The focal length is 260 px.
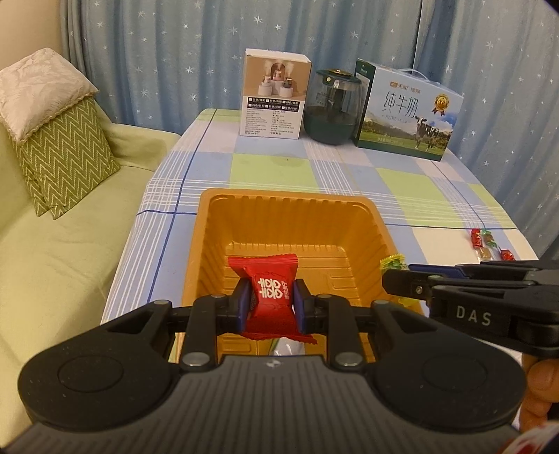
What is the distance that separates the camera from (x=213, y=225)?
0.937ft

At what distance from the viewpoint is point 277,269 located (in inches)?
6.00

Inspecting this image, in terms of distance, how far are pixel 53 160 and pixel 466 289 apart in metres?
1.089

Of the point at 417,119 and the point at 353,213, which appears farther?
the point at 417,119

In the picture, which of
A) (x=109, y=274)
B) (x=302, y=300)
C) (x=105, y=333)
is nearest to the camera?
(x=105, y=333)

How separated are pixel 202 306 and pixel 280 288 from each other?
0.059 meters

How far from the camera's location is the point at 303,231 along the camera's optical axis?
328 mm

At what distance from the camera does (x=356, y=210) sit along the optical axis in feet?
1.047

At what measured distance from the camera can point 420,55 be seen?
22.77 inches

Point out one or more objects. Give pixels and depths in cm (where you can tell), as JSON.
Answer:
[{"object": "white box", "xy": [274, 97], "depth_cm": 50.1}, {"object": "green sofa", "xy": [52, 244], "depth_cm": 64.8}, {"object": "dark glass jar", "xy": [332, 106]}, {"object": "orange plastic tray", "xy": [287, 223], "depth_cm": 32.0}, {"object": "red snack packet", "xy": [269, 286], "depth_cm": 14.1}, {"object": "milk carton box", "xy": [407, 111], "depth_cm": 52.1}]

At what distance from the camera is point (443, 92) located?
18.91 inches

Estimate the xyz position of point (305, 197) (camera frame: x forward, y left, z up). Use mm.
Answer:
(307, -39, 27)

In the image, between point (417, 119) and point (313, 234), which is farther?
point (417, 119)

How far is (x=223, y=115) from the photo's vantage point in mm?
634

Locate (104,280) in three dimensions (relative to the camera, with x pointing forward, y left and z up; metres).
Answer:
(0.644, 0.500, -0.178)

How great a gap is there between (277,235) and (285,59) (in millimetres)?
362

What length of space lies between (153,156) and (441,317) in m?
1.083

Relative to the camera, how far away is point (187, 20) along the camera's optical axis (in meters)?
0.684
